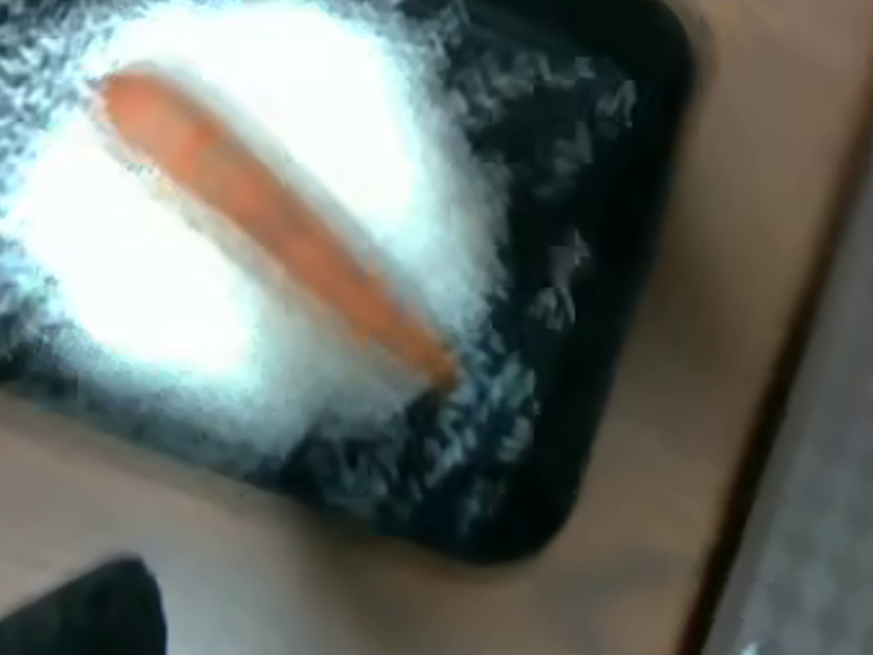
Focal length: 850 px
fingertip plane to the black tray at (477, 495):
12.8 centimeters
required lateral move for the black tray at (477, 495):
Left
